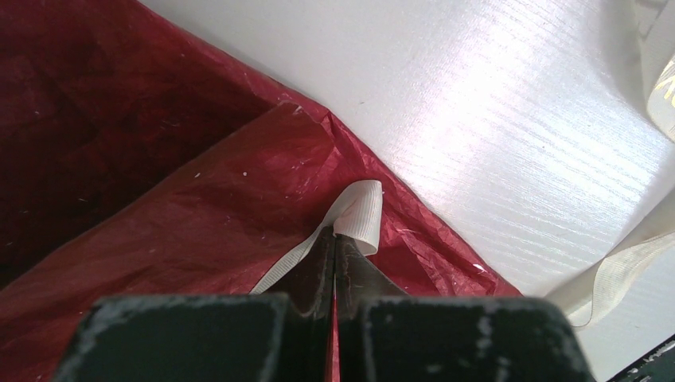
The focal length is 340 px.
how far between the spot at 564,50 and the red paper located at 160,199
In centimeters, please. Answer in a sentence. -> In the real scene, the spot at 564,50 and the red paper located at 160,199 are separated by 15.5 centimeters, point to point.
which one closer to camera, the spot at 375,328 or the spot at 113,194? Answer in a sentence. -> Of the spot at 113,194 and the spot at 375,328, the one nearer the lens is the spot at 375,328.
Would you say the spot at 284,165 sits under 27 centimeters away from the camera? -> Yep.
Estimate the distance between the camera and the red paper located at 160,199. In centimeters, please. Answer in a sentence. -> Relative to the camera, the red paper located at 160,199 sits at a depth of 12.8 centimeters.
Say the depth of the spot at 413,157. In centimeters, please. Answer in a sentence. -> The spot at 413,157 has a depth from the camera of 13.5 centimeters.
